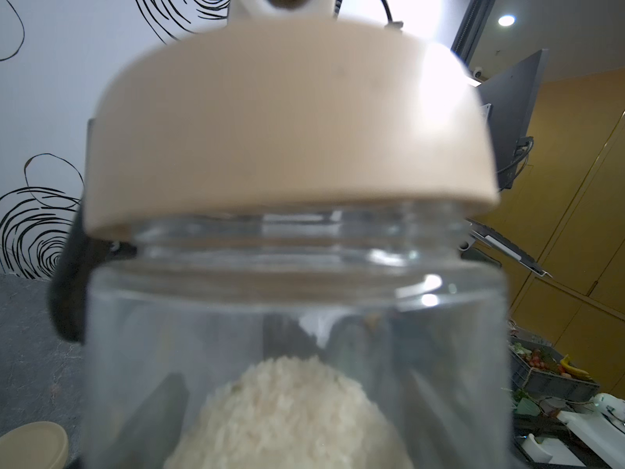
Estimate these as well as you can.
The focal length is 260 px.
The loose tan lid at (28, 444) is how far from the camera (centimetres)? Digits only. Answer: 29.1
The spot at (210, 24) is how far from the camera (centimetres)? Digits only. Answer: 52.7
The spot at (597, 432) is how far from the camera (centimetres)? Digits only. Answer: 66.9
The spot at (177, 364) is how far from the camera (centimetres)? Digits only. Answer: 8.5
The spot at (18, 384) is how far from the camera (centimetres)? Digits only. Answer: 35.7
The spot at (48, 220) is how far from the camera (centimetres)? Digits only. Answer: 56.5
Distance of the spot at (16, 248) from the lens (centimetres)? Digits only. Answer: 56.7
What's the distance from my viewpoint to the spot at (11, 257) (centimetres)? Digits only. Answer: 57.0
